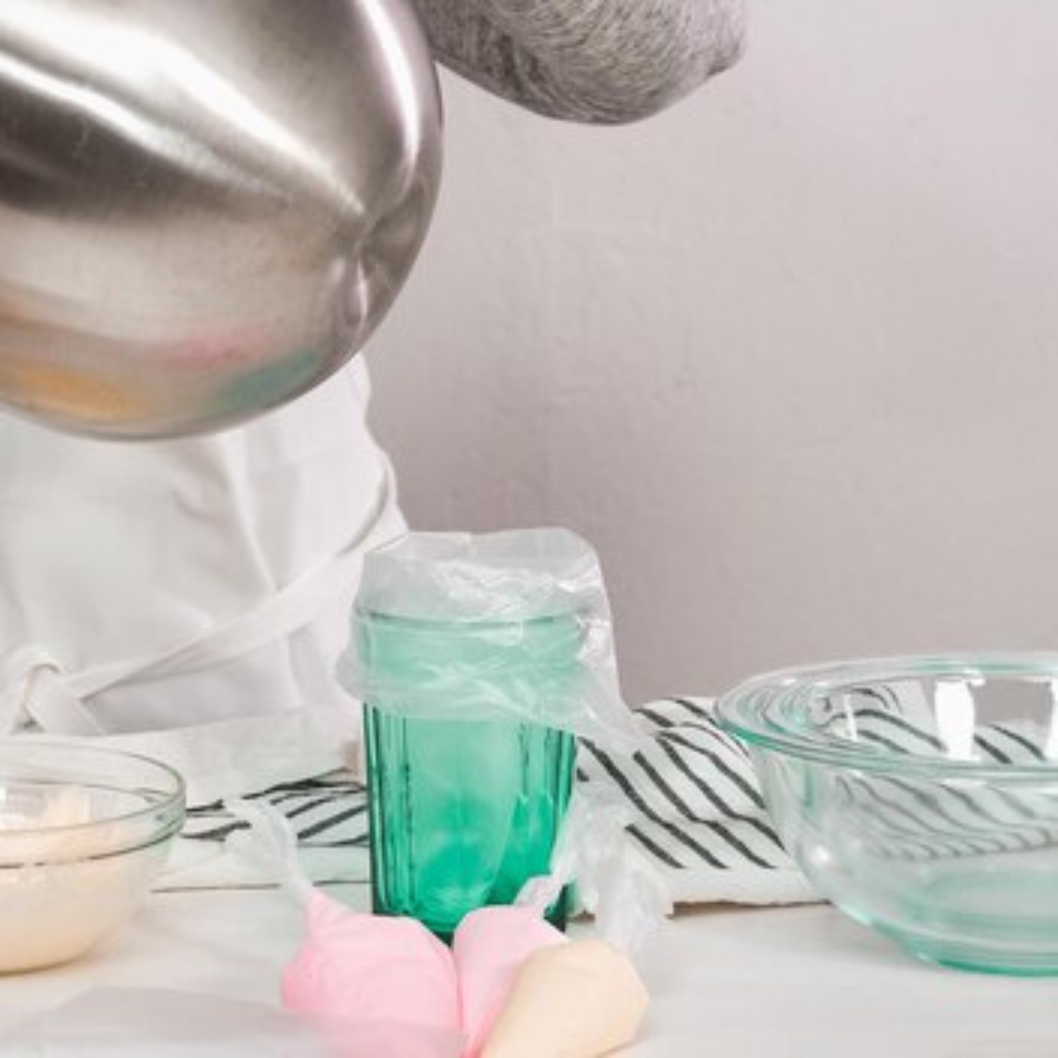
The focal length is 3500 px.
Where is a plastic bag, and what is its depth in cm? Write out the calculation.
Location: (491, 632)
Edges: (359, 602), (614, 659)
Span in pixels = √((614 − 359)² + (659 − 602)²) = 261 px
Actual span ≈ 11.2 cm
Depth = focal length × actual span ÷ span in pixels = 3500 × 11.2 ÷ 261 = 150.2 cm
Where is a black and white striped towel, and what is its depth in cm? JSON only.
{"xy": [716, 807], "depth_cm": 163.7}
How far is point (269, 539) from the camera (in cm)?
199.0
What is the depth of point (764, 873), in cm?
157.1
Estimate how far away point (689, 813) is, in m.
1.636
